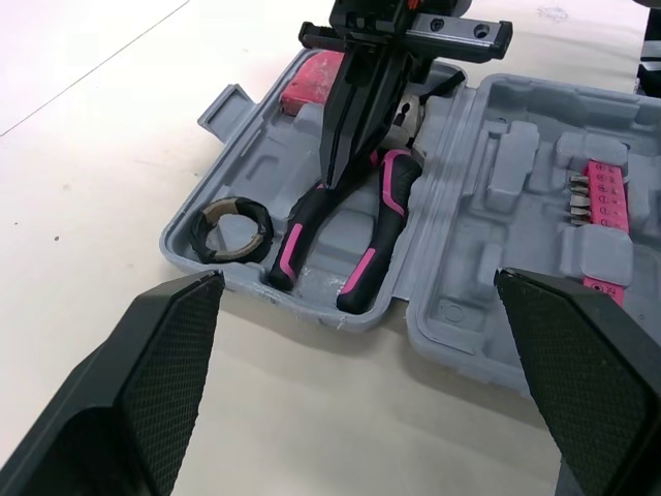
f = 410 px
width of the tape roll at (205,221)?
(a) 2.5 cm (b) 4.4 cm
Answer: (b) 4.4 cm
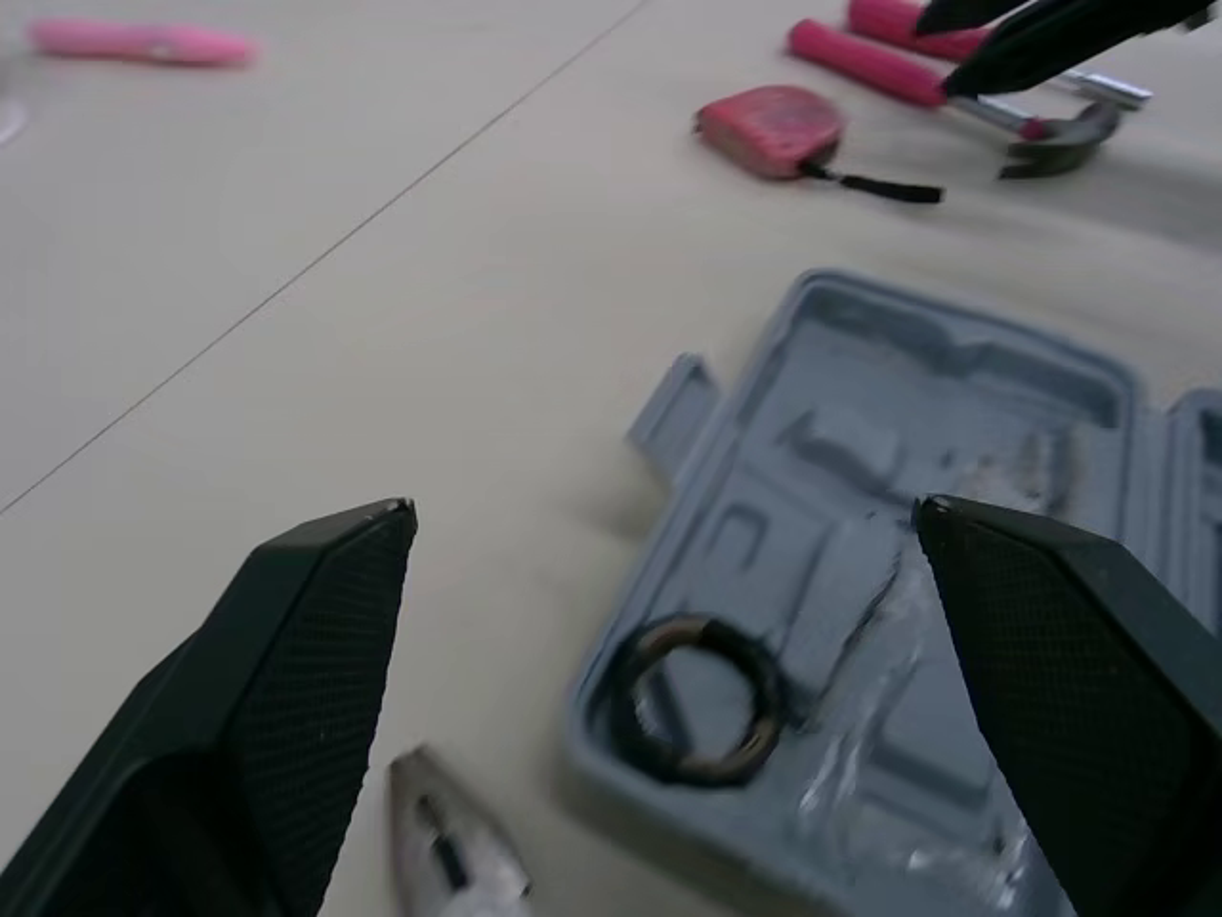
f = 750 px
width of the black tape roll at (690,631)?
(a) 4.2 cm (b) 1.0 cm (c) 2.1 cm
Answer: (a) 4.2 cm
